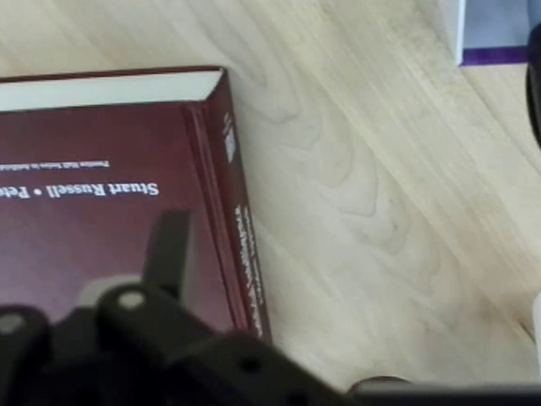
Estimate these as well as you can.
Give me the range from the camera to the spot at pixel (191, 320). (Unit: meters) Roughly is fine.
0.11 meters
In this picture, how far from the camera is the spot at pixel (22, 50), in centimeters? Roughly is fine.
36 centimeters
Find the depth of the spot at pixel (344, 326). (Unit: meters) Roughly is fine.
0.48 meters
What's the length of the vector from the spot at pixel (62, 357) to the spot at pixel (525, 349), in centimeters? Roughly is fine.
42 centimeters
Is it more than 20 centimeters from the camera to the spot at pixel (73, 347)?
No
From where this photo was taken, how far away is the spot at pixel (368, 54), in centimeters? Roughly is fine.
35 centimeters
